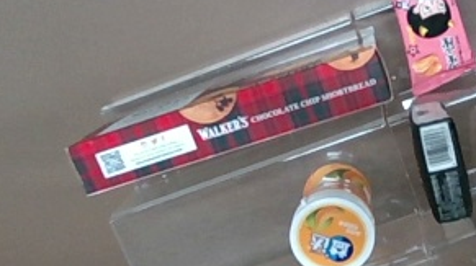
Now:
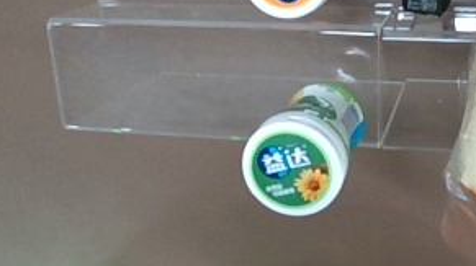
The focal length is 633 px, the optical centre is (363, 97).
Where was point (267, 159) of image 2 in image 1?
out of view
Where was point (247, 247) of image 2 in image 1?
out of view
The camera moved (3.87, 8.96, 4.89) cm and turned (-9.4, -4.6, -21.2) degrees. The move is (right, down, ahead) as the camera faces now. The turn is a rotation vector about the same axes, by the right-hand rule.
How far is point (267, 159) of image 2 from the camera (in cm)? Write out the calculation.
Match in image 1: out of view, so can't triangulate
Estimated depth ≈ 33.4 cm
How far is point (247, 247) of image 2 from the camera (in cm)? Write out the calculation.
Match in image 1: out of view, so can't triangulate
Estimated depth ≈ 63.4 cm
